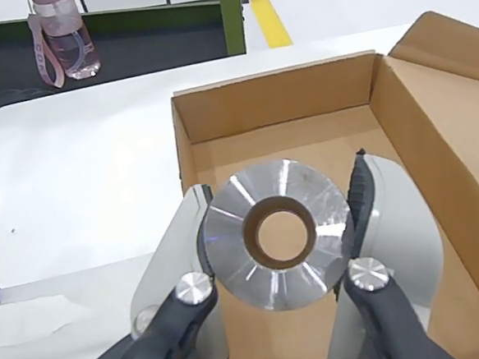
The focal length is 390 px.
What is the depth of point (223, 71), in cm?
49.6
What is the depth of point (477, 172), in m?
0.294
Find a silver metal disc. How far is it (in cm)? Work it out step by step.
Location: (298, 274)
Edges: (204, 234), (350, 234)
Apparent span = 350 - 204 = 146 px
Actual span ≈ 4.0 cm
Distance = focal length × actual span / apparent span = 390 × 4.0 / 146 = 10.7 cm
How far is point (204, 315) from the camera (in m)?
0.087
